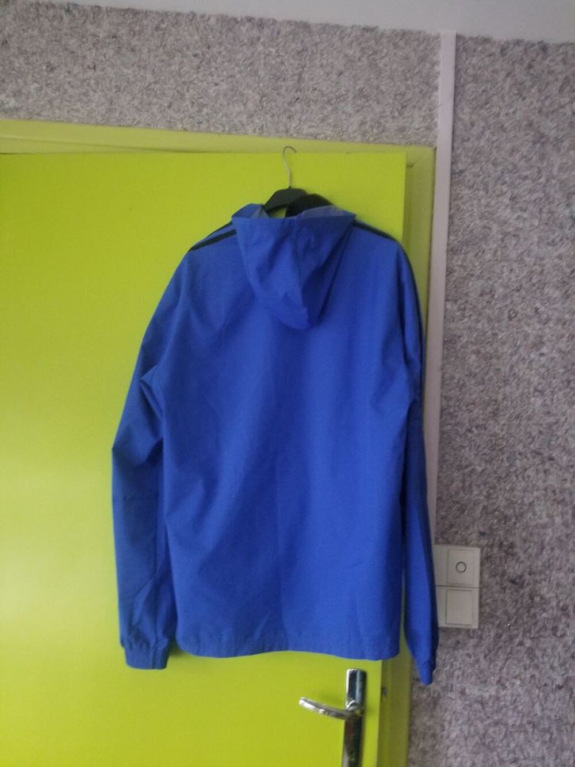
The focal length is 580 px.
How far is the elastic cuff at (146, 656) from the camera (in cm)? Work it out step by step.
Edge pixels: (124, 655), (170, 655)
Real span: about 8.0 cm
Span in pixels = 170 - 124 = 46 px
Distance = focal length * real span / span in pixels = 580 * 8.0 / 46 = 100.9 cm
